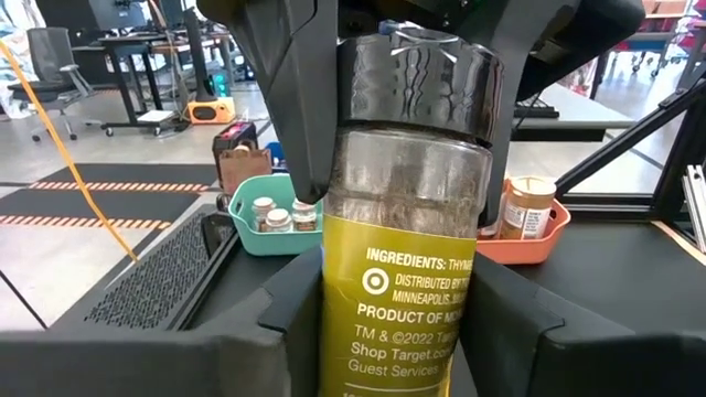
What depth would a depth sensor at the camera report for the point at (324, 345)?
A) 3.4 in
B) 1.7 in
=> A
How far back from the lens is the dark-lidded jar seen at (406, 210)?
A) 2.0 in
B) 1.3 in
C) 3.0 in
=> C
Can you tell how far the point at (455, 56) is from the camera?
A) 2.9 in
B) 4.1 in
C) 5.8 in
=> A
Is the gap between the camera and the point at (510, 260) smaller than 40 in?
A) Yes
B) No
=> A
What's the distance to the point at (460, 255) from the camera position?
A) 3.2 in
B) 6.2 in
=> A
Which one is less deep in the scene, the point at (392, 260) or the point at (566, 253)?
A) the point at (566, 253)
B) the point at (392, 260)
=> B
Give me the depth of the point at (125, 111).
A) 336.9 in
B) 82.6 in
C) 40.9 in
D) 166.8 in
=> D
